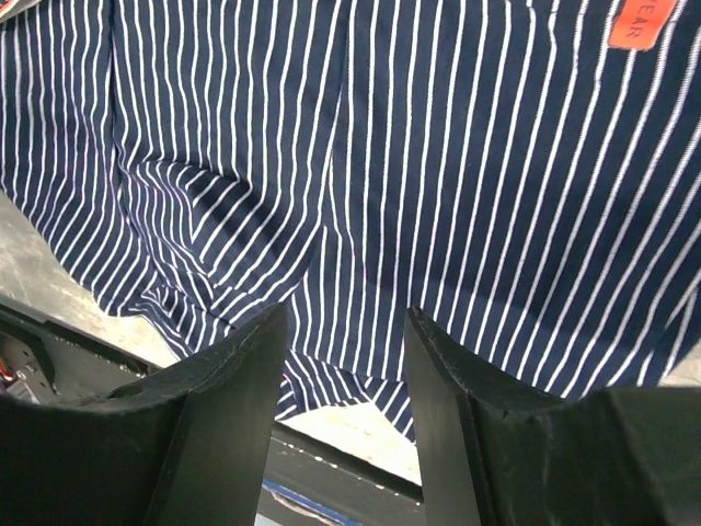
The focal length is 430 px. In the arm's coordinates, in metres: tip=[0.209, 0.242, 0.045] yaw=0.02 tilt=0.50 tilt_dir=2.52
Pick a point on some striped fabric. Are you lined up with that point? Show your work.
Striped fabric: at (356, 161)
Spot straight below the gripper: (374, 272)
Error right in the picture: about -0.006 m
Error up in the picture: about 0.045 m
Picture right, in the arm's axes = (cos(yaw), sin(yaw)) = (cos(0.02), sin(0.02)) = (1.000, 0.020)
Picture up, in the arm's axes = (-sin(yaw), cos(yaw)) = (-0.020, 1.000)
Move = error right * picture right + error up * picture up = -0.006 * (1.000, 0.020) + 0.045 * (-0.020, 1.000) = (-0.007, 0.045) m
Goal = tip + move = (0.209, 0.242) + (-0.007, 0.045) = (0.202, 0.287) m
Distance to move = sqrt((-0.007)^2 + 0.045^2) = 0.046 m
Lined up (within 0.02 m)? 0.046 >= 0.02, so no
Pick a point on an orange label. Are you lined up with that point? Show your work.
Orange label: at (639, 24)
Spot straight below the gripper: (374, 272)
Error right in the picture: about 0.066 m
Error up in the picture: about 0.088 m
Picture right, in the arm's axes = (cos(yaw), sin(yaw)) = (cos(0.02), sin(0.02)) = (1.000, 0.020)
Picture up, in the arm's axes = (-sin(yaw), cos(yaw)) = (-0.020, 1.000)
Move = error right * picture right + error up * picture up = 0.066 * (1.000, 0.020) + 0.088 * (-0.020, 1.000) = (0.064, 0.089) m
Goal = tip + move = (0.209, 0.242) + (0.064, 0.089) = (0.273, 0.331) m
Distance to move = sqrt(0.064^2 + 0.089^2) = 0.110 m
Lined up (within 0.02 m)? 0.110 >= 0.02, so no
